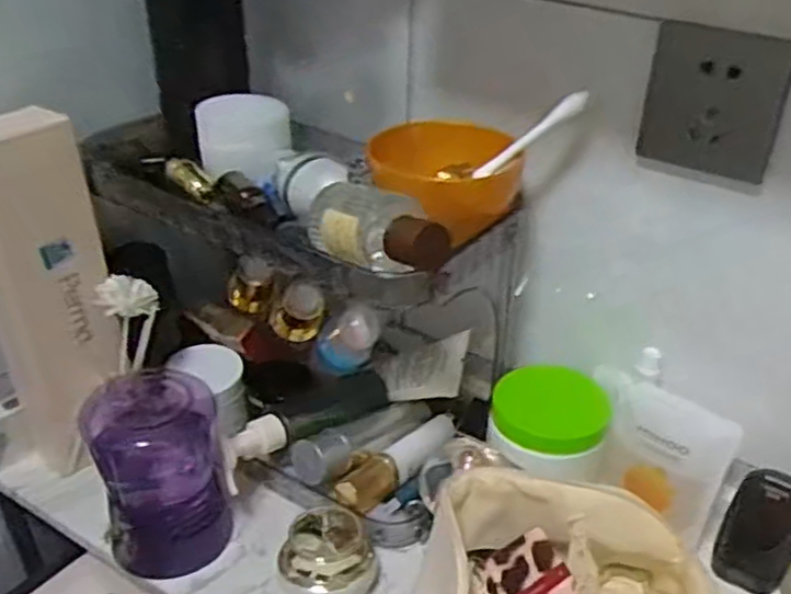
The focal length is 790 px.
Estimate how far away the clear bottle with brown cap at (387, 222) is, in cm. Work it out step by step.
Endpoints: (307, 211), (451, 254)
Actual size ≈ 9.5 cm
Size in pixels = √((451 - 307)² + (254 - 211)²) = 150 px
Distance = focal length × actual size / size in pixels = 790 × 9.5 / 150 = 50.0 cm
